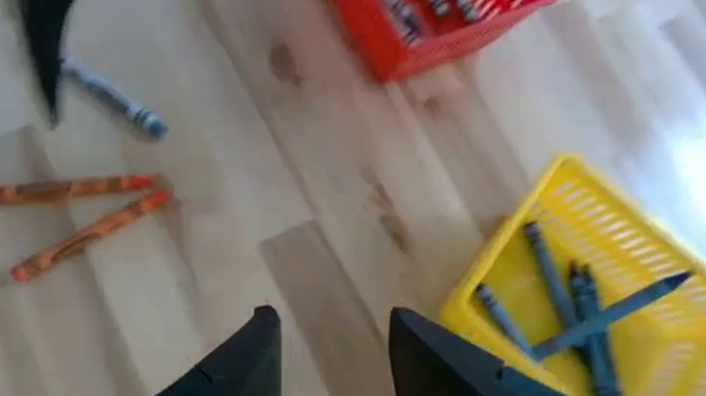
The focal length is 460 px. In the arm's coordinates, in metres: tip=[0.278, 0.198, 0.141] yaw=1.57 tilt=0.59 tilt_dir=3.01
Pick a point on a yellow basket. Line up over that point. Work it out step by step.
Yellow basket: pixel (674, 340)
Going straight down, the gripper lands at: (294, 341)
Offset right in the image ≈ 0.235 m
Offset up in the image ≈ 0.002 m
Image right, in the arm's axes = (cos(yaw), sin(yaw)) = (cos(1.57), sin(1.57)) = (0.001, 1.000)
Image up, in the arm's axes = (-sin(yaw), cos(yaw)) = (-1.000, 0.001)
Move = offset right × image right + offset up × image up = 0.235 × (0.001, 1.000) + 0.002 × (-1.000, 0.001) = (-0.002, 0.235) m
Goal = tip + move = (0.278, 0.198) + (-0.002, 0.235) = (0.276, 0.433) m
Length of the move = √((-0.002)² + 0.235²) = 0.235 m
Lined up to begin with (within 0.02 m)? 0.235 ≥ 0.02, so no
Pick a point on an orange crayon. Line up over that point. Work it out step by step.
Orange crayon: pixel (114, 221)
Going straight down, the gripper lands at: (294, 341)
Offset right in the image ≈ -0.103 m
Offset up in the image ≈ 0.065 m
Image right, in the arm's axes = (cos(yaw), sin(yaw)) = (cos(1.57), sin(1.57)) = (0.001, 1.000)
Image up, in the arm's axes = (-sin(yaw), cos(yaw)) = (-1.000, 0.001)
Move = offset right × image right + offset up × image up = -0.103 × (0.001, 1.000) + 0.065 × (-1.000, 0.001) = (-0.065, -0.103) m
Goal = tip + move = (0.278, 0.198) + (-0.065, -0.103) = (0.213, 0.095) m
Length of the move = √((-0.065)² + (-0.103)²) = 0.122 m
Lined up to begin with (within 0.02 m)? 0.122 ≥ 0.02, so no
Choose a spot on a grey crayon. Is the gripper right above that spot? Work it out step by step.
Grey crayon: pixel (92, 82)
Going straight down, the gripper lands at: (294, 341)
Offset right in the image ≈ -0.124 m
Offset up in the image ≈ 0.150 m
Image right, in the arm's axes = (cos(yaw), sin(yaw)) = (cos(1.57), sin(1.57)) = (0.001, 1.000)
Image up, in the arm's axes = (-sin(yaw), cos(yaw)) = (-1.000, 0.001)
Move = offset right × image right + offset up × image up = -0.124 × (0.001, 1.000) + 0.150 × (-1.000, 0.001) = (-0.150, -0.124) m
Goal = tip + move = (0.278, 0.198) + (-0.150, -0.124) = (0.128, 0.074) m
Length of the move = √((-0.150)² + (-0.124)²) = 0.195 m
Lined up (within 0.02 m)? 0.195 ≥ 0.02, so no
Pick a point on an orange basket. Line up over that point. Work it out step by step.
Orange basket: pixel (452, 38)
Going straight down, the gripper lands at: (294, 341)
Offset right in the image ≈ 0.083 m
Offset up in the image ≈ 0.167 m
Image right, in the arm's axes = (cos(yaw), sin(yaw)) = (cos(1.57), sin(1.57)) = (0.001, 1.000)
Image up, in the arm's axes = (-sin(yaw), cos(yaw)) = (-1.000, 0.001)
Move = offset right × image right + offset up × image up = 0.083 × (0.001, 1.000) + 0.167 × (-1.000, 0.001) = (-0.167, 0.083) m
Goal = tip + move = (0.278, 0.198) + (-0.167, 0.083) = (0.111, 0.281) m
Length of the move = √((-0.167)² + 0.083²) = 0.186 m
Lined up to begin with (within 0.02 m)? 0.186 ≥ 0.02, so no
